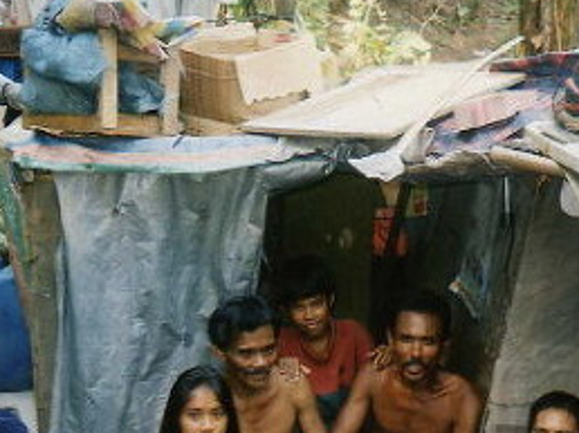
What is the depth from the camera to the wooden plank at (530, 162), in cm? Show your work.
Edges: (486, 154), (563, 169)
Actual size parallel to the image plane ≈ 27.2 cm
Size in pixels = √((563 − 486)² + (169 − 154)²) = 78 px
Focal length ≈ 1270 px
Distance = focal length × actual size ÷ size in pixels = 1270 × 27.2 ÷ 78 = 442.9 cm
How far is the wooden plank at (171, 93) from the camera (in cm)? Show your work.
Edges: (171, 51), (170, 135)
Actual size parallel to the image plane ≈ 34.3 cm
Size in pixels = √((171 − 170)² + (135 − 51)²) = 84 px
Distance = focal length × actual size ÷ size in pixels = 1270 × 34.3 ÷ 84 = 518.6 cm
